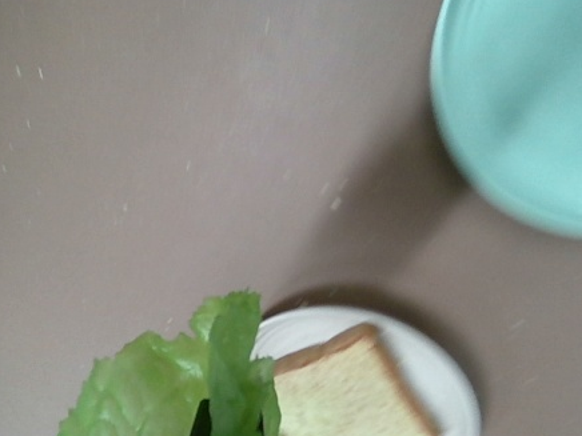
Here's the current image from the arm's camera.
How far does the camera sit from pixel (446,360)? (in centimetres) It's roughly 35.8 cm from the lens.
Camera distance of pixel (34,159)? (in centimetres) It's about 40.2 cm away.
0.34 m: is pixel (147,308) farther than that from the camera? yes
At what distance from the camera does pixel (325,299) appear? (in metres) 0.385 m or so.
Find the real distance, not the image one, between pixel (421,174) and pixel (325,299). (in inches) Close to 4.7 in.
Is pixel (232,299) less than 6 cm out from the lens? no
